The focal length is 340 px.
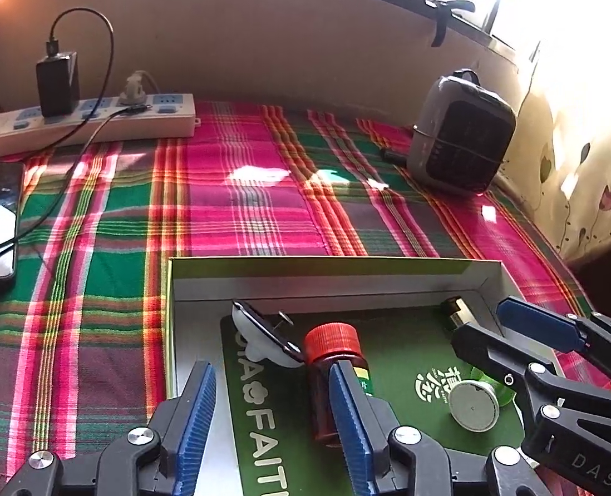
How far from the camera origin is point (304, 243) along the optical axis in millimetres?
251

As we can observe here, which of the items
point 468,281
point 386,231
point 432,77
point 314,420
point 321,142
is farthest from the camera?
point 432,77

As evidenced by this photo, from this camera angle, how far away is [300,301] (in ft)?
0.666

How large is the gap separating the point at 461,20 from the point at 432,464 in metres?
0.614

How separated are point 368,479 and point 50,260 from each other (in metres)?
0.220

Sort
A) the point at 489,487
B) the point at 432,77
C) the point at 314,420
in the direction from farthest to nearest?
the point at 432,77, the point at 314,420, the point at 489,487

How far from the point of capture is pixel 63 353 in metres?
0.140

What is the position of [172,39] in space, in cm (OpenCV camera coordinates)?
(-17.2, -29.2, 38.2)

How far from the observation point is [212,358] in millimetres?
165

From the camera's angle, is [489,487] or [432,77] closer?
[489,487]

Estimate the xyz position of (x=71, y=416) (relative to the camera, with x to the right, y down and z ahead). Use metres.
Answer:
(-0.110, 0.079, 0.120)

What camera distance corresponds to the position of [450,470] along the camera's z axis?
0.061 metres

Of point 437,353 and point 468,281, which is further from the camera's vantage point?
point 468,281

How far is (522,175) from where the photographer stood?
22.16 inches

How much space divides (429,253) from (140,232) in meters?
0.234

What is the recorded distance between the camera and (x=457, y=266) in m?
0.231

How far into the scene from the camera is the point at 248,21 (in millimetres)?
394

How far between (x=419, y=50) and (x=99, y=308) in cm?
54.9

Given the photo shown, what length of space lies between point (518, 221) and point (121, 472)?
50.5cm

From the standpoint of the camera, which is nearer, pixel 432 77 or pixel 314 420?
pixel 314 420

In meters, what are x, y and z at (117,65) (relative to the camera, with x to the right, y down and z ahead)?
(-0.252, -0.266, 0.379)

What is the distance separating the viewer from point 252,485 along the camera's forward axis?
0.123 meters

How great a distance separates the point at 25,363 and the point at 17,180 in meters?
0.178
